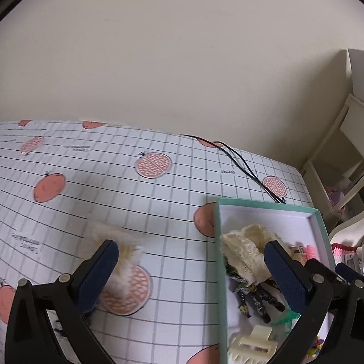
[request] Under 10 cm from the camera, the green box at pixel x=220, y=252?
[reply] No
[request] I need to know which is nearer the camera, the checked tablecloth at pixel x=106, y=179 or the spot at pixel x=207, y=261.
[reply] The spot at pixel x=207, y=261
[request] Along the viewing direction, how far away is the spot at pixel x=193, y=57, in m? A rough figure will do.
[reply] 0.31 m
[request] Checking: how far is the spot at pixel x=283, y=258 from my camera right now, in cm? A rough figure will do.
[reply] 7 cm
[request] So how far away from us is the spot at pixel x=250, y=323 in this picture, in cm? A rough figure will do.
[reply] 15 cm
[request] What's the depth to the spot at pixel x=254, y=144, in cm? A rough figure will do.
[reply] 46 cm
